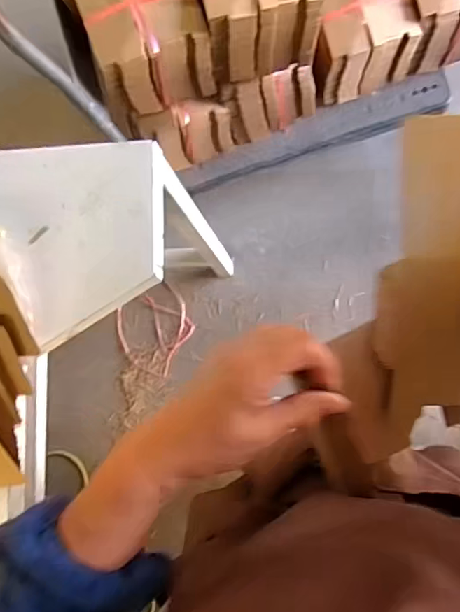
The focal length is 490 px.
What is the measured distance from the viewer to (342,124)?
3.808ft

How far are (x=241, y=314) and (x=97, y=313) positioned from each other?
715mm

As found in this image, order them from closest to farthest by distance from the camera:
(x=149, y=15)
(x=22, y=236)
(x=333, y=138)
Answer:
(x=22, y=236) < (x=149, y=15) < (x=333, y=138)

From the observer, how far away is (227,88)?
99.3cm

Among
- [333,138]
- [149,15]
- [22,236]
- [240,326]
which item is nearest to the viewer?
[22,236]

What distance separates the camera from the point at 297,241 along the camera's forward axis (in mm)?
1289

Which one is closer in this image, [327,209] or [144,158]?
[144,158]

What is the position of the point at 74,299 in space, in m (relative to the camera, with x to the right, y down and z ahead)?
(-0.195, -0.007, 0.628)

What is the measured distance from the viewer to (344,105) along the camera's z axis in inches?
44.93

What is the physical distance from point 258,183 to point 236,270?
23.4 centimetres

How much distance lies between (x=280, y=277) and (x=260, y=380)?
104.7 cm

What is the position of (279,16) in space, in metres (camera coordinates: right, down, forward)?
(0.084, -0.477, 0.825)

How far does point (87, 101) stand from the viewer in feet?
2.87

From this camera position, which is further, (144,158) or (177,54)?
(177,54)

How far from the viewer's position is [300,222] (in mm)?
1280

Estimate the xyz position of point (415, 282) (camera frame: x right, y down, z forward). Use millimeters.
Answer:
(146, -18, 377)

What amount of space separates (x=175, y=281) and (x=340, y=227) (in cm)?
45.9

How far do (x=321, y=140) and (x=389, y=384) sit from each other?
36.14 inches

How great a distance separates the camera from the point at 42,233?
65.1 cm

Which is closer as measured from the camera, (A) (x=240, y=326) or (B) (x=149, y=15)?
(B) (x=149, y=15)

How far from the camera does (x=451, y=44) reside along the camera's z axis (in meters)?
1.03

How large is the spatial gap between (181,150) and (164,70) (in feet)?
0.73

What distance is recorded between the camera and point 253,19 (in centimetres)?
82.2
